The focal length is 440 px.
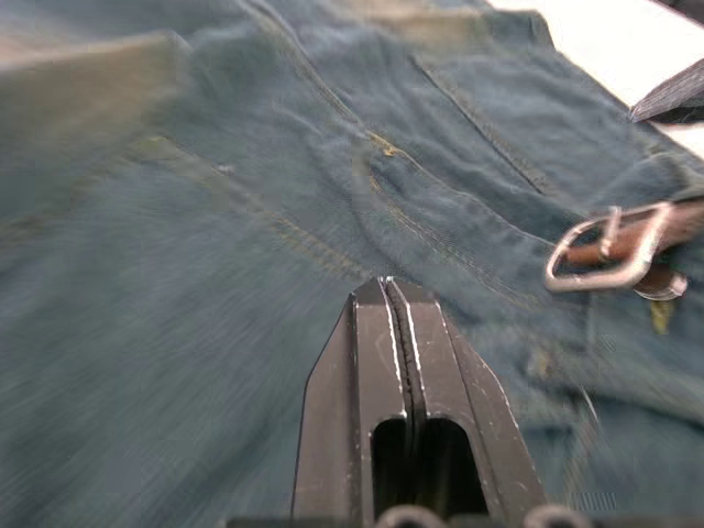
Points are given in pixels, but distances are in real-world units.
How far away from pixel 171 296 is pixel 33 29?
0.553ft

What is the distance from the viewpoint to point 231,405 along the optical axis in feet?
0.424

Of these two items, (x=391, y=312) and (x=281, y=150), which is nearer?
(x=391, y=312)

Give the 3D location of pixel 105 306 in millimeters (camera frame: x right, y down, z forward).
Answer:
(-78, 14, 138)

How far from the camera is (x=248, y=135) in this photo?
0.202 m

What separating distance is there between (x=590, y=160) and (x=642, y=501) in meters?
0.197

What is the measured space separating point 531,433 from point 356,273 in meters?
0.083

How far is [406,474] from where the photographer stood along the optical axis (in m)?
0.066

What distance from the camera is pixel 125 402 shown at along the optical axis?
0.401 ft

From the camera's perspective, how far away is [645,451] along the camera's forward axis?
14.2 cm

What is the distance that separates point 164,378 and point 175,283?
0.114ft

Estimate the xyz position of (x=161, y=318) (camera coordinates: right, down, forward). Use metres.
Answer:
(-0.062, 0.018, 0.140)

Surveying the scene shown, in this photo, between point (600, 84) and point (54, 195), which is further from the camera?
point (600, 84)

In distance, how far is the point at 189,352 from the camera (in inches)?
5.34

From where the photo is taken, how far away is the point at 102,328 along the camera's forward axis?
13.3cm

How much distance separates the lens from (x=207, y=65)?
22.2cm
